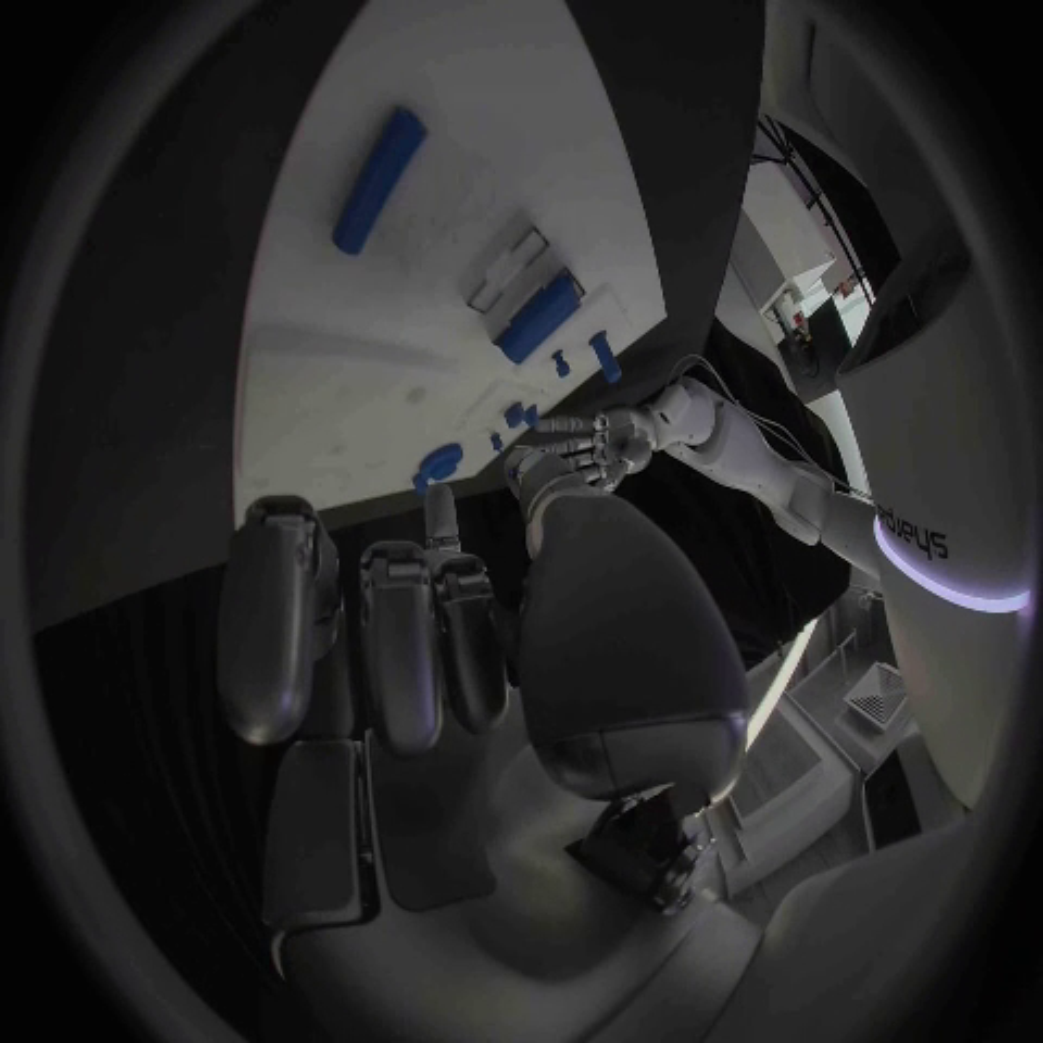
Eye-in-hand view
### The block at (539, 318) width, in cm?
2.5 cm

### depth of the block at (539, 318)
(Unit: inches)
7.0 in

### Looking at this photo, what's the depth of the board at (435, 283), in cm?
14.3 cm

